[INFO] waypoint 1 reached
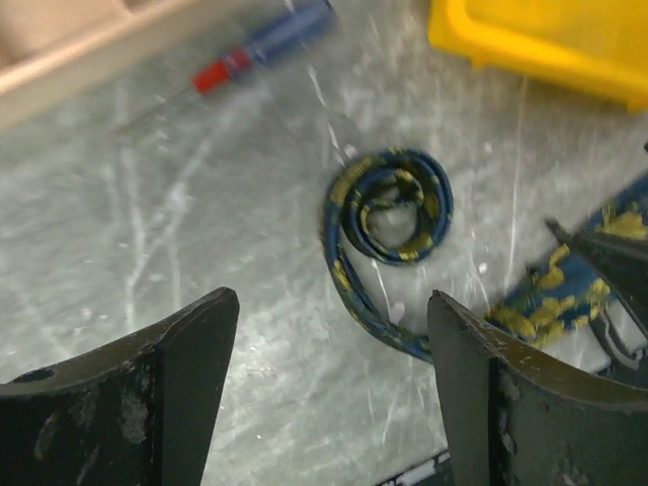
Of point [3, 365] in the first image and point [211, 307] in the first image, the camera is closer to point [211, 307] in the first image.
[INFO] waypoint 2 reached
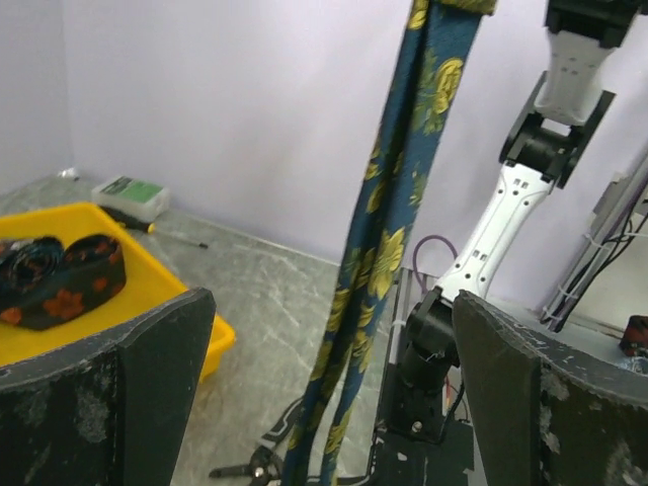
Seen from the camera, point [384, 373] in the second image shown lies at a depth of 0.616m.
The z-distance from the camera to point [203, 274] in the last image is 0.718m.
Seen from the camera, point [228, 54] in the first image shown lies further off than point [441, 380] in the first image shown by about 0.164m.
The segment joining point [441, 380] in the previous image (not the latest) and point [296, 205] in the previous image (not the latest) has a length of 0.204m.
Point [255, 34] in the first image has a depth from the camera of 0.276m.
